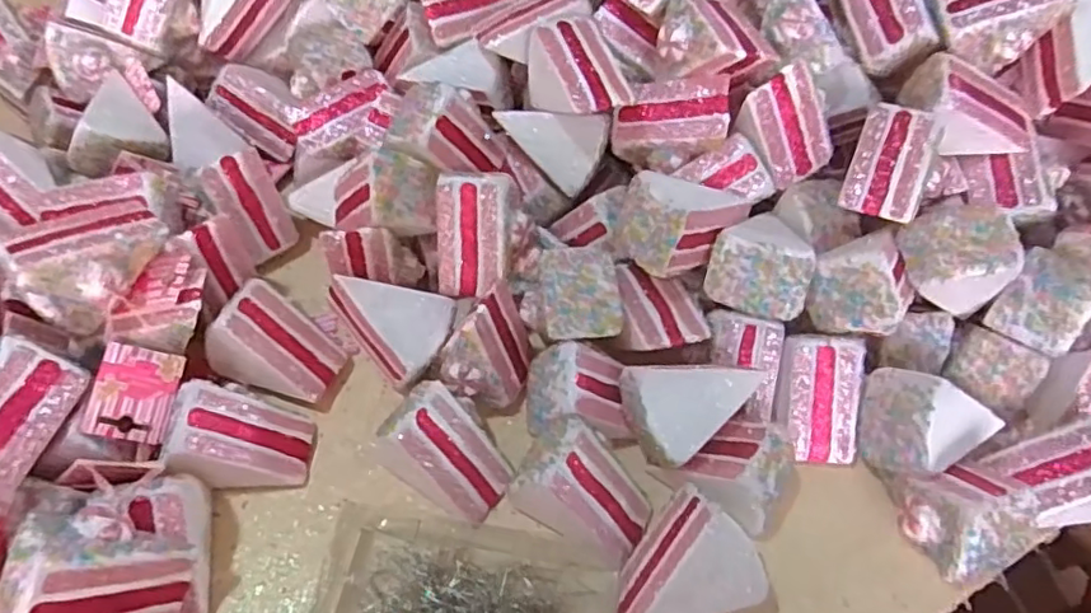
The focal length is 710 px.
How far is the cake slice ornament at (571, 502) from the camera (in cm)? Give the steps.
Edge pixels: (524, 460), (644, 532)
Real size ≈ 8.9 cm
Size in pixels = √((644 − 524)² + (532 − 460)²) = 140 px
Distance from the camera = focal length × real size / size in pixels = 710 × 8.9 / 140 = 45.1 cm
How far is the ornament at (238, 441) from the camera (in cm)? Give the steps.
Edge pixels: (169, 420), (310, 470)
Real size ≈ 9.8 cm
Size in pixels = √((310 − 169)² + (470 − 420)²) = 150 px
Distance from the camera = focal length × real size / size in pixels = 710 × 9.8 / 150 = 46.4 cm
